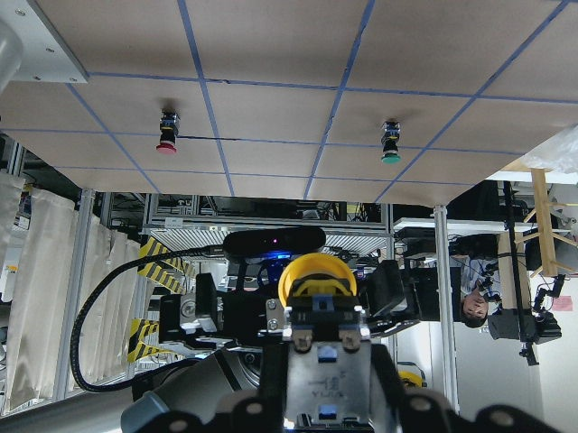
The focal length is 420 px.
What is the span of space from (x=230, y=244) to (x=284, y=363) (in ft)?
0.647

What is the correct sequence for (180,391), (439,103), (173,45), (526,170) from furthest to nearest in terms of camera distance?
(526,170)
(439,103)
(173,45)
(180,391)

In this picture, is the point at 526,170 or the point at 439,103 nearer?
the point at 439,103

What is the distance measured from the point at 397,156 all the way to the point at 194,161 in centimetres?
53.6

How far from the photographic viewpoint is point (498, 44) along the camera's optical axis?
1.962 ft

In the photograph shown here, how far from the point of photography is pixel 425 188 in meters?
1.247

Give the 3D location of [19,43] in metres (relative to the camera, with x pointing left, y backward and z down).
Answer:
(0.399, -0.605, -0.251)

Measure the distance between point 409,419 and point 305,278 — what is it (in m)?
0.084

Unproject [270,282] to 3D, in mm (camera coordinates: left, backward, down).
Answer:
(17, -320, 51)

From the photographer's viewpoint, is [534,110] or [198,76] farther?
[534,110]

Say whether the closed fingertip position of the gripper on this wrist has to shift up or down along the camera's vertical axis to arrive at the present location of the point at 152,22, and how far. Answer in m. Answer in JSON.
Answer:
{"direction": "up", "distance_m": 0.327}

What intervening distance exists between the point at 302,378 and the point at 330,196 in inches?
48.86

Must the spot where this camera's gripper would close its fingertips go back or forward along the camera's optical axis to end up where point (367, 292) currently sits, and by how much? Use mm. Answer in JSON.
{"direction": "forward", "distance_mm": 72}

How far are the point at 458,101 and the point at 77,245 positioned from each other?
1.305 m

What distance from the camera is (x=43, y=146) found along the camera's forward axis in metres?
1.040

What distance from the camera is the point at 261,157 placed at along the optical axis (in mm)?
1058

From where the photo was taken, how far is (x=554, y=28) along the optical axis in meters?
0.558

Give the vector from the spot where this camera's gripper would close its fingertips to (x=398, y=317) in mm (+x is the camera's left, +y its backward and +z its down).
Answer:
(-47, -74, -2)

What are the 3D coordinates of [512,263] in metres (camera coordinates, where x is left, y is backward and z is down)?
(-1.012, -1.925, 0.222)

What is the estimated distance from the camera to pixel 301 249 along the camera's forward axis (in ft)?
1.115

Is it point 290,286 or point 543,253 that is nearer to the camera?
point 290,286

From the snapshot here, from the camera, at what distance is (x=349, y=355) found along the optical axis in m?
0.141

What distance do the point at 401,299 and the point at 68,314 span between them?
1.522 m

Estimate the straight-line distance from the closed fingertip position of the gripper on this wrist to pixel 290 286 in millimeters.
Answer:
37

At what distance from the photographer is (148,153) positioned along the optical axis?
105.8cm

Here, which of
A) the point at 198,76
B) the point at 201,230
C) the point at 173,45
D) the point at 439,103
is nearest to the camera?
the point at 173,45

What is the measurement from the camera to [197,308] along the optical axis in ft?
0.727
